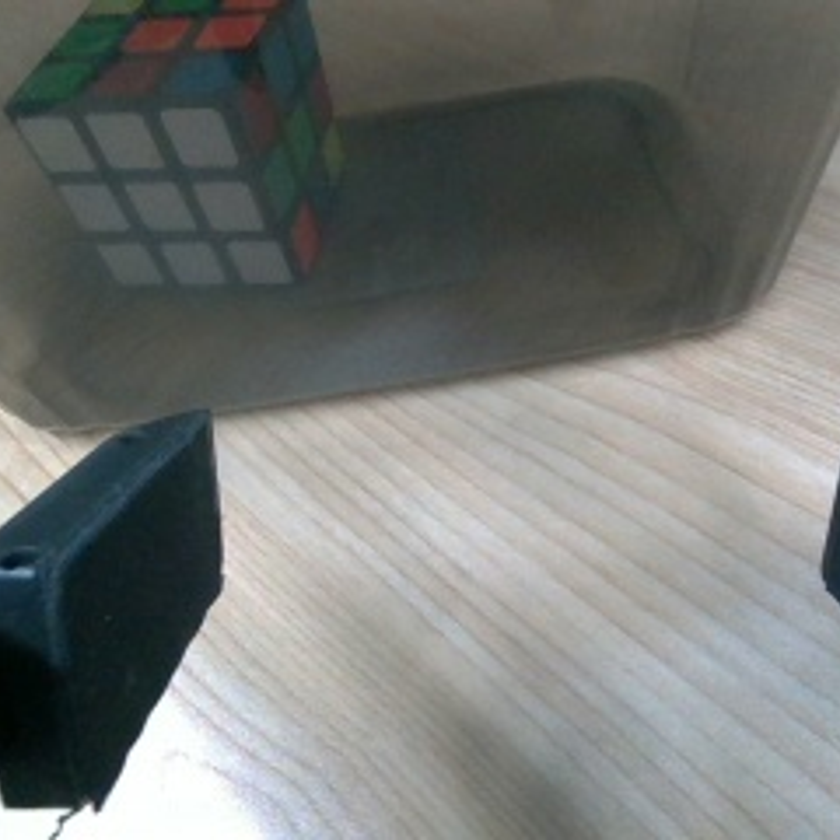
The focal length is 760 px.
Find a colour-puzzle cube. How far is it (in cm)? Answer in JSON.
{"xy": [173, 113], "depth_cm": 11.8}
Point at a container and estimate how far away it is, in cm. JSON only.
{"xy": [183, 201], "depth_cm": 13.2}
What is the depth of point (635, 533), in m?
0.155
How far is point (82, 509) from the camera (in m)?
0.072
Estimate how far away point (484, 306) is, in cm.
16.2
